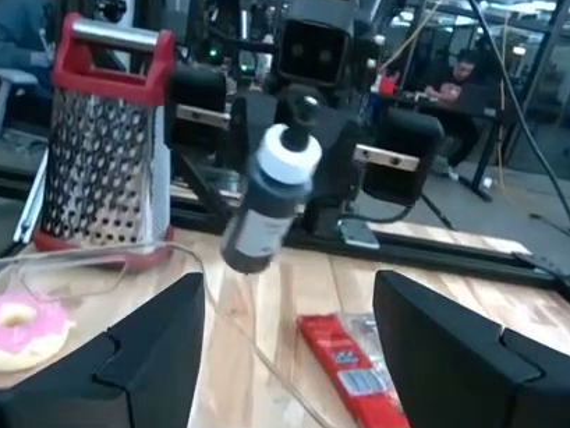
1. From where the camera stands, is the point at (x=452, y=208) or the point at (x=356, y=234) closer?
The point at (x=356, y=234)
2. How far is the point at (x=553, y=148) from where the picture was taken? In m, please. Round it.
4.9 metres
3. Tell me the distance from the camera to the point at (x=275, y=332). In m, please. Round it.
0.5 metres
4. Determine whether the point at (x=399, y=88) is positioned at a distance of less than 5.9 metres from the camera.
Yes
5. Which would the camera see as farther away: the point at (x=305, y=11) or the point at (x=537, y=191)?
The point at (x=537, y=191)
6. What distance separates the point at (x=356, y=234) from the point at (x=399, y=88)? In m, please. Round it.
3.8 metres
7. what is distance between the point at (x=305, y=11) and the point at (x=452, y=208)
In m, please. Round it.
3.7 metres
